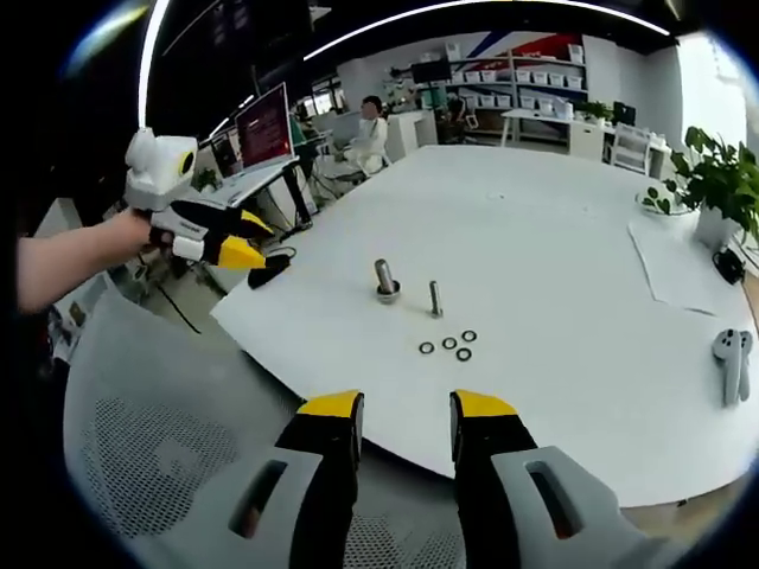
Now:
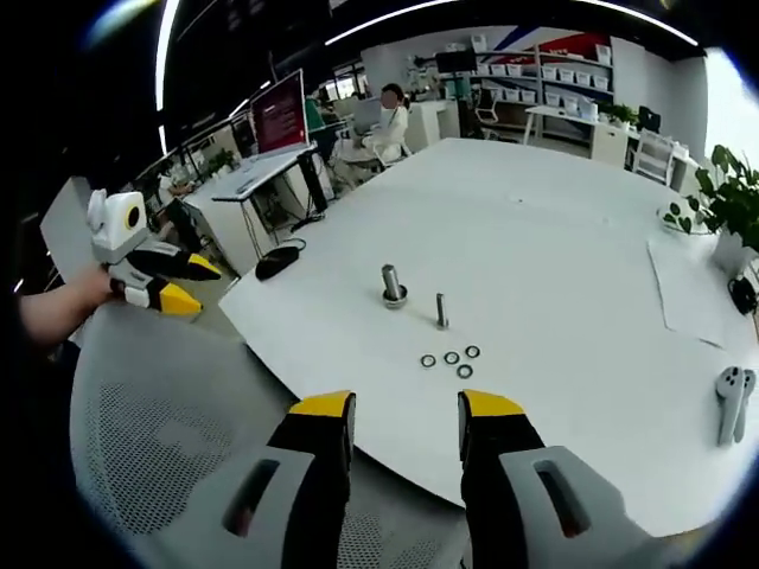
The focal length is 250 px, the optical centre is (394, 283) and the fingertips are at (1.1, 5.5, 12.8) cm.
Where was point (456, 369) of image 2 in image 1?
[455, 353]
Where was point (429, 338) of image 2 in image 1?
[425, 327]
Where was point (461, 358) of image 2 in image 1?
[459, 343]
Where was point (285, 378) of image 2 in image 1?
[285, 378]
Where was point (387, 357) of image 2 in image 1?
[385, 348]
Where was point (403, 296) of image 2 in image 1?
[397, 290]
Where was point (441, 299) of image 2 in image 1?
[435, 286]
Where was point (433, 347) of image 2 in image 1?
[430, 335]
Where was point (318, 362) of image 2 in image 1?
[317, 359]
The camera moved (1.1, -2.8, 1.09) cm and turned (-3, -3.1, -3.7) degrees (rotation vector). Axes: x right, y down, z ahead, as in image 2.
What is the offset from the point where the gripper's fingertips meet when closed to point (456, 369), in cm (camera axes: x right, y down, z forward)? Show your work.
Same point in image 1: (455, 353)
Lens distortion: too large to triangulate
Depth by eye ≈ 28.1 cm
Right of the camera ≈ 7.5 cm
Down from the camera ≈ 10.4 cm
From the fingertips = (right, down, depth) − fingertips = (7.5, 10.4, 28.1) − (1.1, 5.5, 12.8) = (6.4, 4.9, 15.3) cm
Between the fingers? no
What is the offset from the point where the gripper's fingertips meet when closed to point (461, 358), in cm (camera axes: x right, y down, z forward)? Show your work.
Same point in image 1: (459, 343)
Lens distortion: too large to triangulate
Depth by eye ≈ 29.1 cm
Right of the camera ≈ 8.3 cm
Down from the camera ≈ 9.3 cm
From the fingertips = (right, down, depth) − fingertips = (8.3, 9.3, 29.1) − (1.1, 5.5, 12.8) = (7.2, 3.8, 16.3) cm
Between the fingers? no
